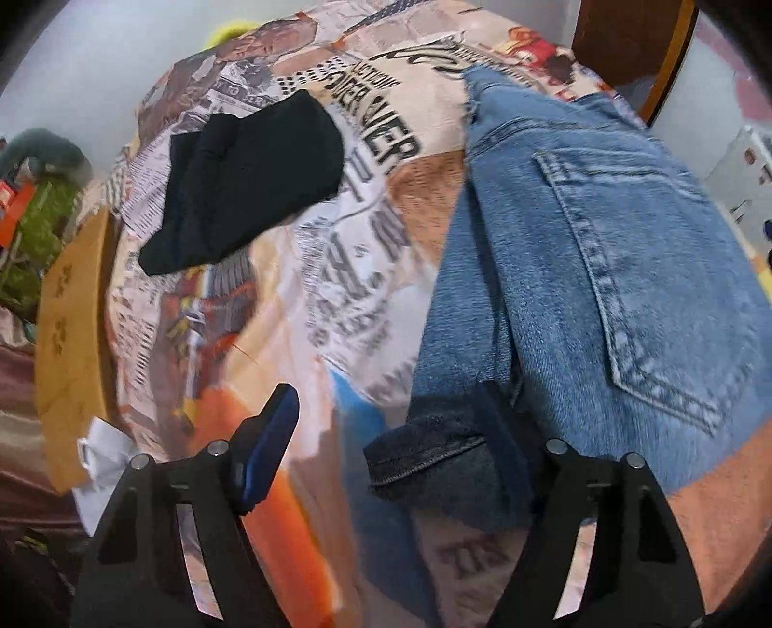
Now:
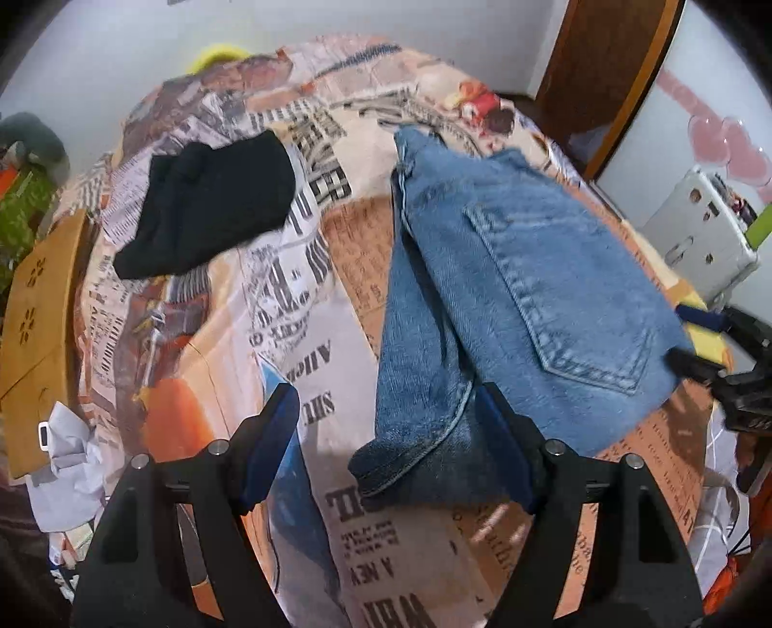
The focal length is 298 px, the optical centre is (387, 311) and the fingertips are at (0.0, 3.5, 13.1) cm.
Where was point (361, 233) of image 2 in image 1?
[440, 195]
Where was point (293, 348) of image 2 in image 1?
[371, 349]
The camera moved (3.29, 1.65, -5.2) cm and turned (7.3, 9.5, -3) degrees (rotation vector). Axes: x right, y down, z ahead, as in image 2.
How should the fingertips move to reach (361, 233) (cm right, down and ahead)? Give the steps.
Same point in image 1: (440, 195)
Lens distortion: too large to triangulate
Estimated depth ≈ 28.0 cm
Right of the camera ≈ -2.5 cm
Down from the camera ≈ -7.6 cm
Offset = (right, down, depth) - fingertips = (-2.5, -7.6, 28.0) - (0.0, 3.5, 13.1) = (-2.5, -11.1, 14.9) cm
Is that point where the fingertips would close? no
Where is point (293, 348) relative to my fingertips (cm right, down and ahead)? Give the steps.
Same point in image 1: (371, 349)
Lens distortion: small
With the camera's turn undone = (371, 349) rotated by (-7.3, -9.5, 3) degrees = (316, 388)
Shift in y = 388 - 348 = 40 px
Pixels from centre = 388 - 311 = 77 px
Depth = (focal length * move down - pixels from centre * move ahead) / shift = (298 * 1.65 - 77 * (-5.2)) / 40 = (491.7 - (-400.4)) / 40 = 892.1 / 40 = 22.3 cm
Right of the camera ≈ -7.3 cm
Down from the camera ≈ 2.9 cm
Offset = (right, down, depth) - fingertips = (-7.3, 2.9, 22.3) - (0.0, 3.5, 13.1) = (-7.3, -0.6, 9.2) cm
Is that point where the fingertips would close? no
